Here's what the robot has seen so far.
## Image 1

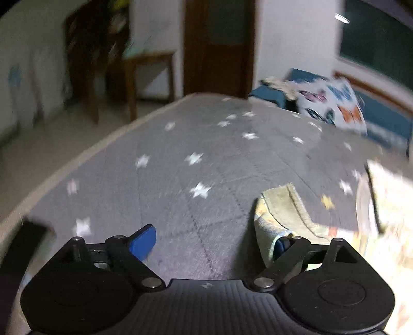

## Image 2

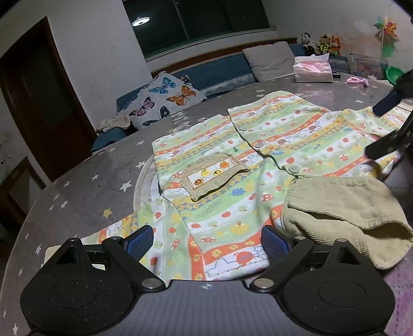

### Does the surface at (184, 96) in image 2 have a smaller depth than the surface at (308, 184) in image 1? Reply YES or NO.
NO

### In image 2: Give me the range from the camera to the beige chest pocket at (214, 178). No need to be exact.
~243 millimetres

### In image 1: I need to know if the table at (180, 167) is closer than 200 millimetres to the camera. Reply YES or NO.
NO

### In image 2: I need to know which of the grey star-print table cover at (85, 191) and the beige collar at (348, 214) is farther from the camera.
The grey star-print table cover

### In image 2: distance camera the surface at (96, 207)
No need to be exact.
~282 millimetres

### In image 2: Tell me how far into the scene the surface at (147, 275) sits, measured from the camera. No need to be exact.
~65 millimetres

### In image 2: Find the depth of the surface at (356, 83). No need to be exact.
~373 millimetres

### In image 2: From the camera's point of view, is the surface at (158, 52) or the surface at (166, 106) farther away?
The surface at (158, 52)

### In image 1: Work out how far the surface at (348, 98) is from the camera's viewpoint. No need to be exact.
~1093 millimetres

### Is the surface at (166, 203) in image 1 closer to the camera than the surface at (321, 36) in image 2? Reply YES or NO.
YES

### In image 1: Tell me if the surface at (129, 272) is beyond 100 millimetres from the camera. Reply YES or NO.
NO

